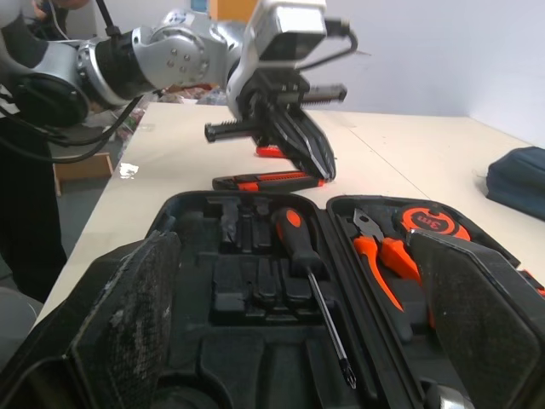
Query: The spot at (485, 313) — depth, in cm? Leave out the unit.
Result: 6.5
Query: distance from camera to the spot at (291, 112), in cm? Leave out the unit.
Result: 26.0
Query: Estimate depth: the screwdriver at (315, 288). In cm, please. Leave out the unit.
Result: 22.7
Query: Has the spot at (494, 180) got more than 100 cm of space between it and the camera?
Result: Nope
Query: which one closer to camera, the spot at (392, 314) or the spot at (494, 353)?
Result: spot at (494, 353)
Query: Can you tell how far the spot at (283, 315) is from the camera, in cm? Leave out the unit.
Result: 21.6
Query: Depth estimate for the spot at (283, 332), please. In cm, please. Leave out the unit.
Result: 20.1
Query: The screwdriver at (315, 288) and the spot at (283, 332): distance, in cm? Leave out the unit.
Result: 4.0
